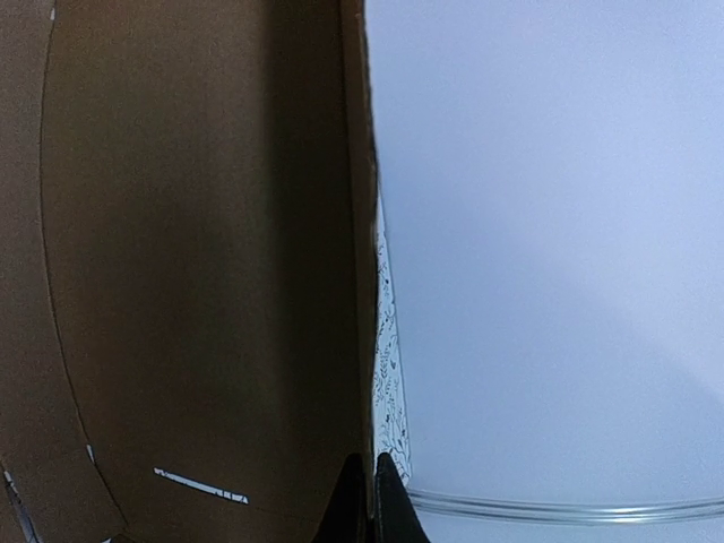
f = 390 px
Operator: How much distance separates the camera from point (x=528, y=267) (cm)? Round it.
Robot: Looks like 54 cm.
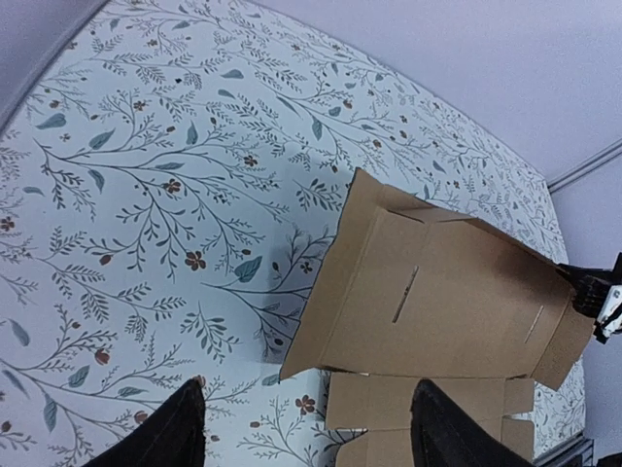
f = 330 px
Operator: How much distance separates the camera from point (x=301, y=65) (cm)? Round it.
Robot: Looks like 46 cm.
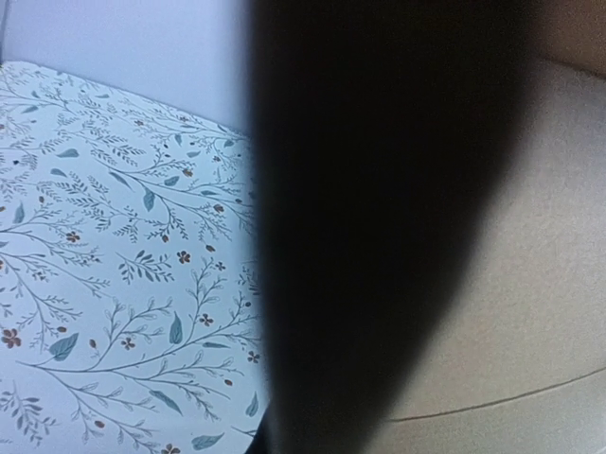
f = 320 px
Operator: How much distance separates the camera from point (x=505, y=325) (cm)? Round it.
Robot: Looks like 9 cm.
